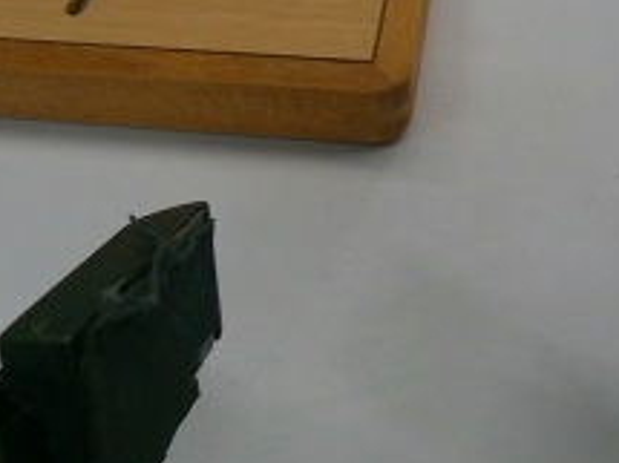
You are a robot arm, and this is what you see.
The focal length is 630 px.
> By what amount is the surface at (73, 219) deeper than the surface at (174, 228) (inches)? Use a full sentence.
The additional distance from the camera to the surface at (73, 219), beyond the surface at (174, 228), is 2.8 inches.
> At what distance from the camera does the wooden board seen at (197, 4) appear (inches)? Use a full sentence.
The camera sees the wooden board seen at (197, 4) at a depth of 6.4 inches.
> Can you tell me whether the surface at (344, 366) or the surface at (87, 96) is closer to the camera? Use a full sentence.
Of the two, the surface at (344, 366) and the surface at (87, 96), the one nearest the camera is the surface at (344, 366).
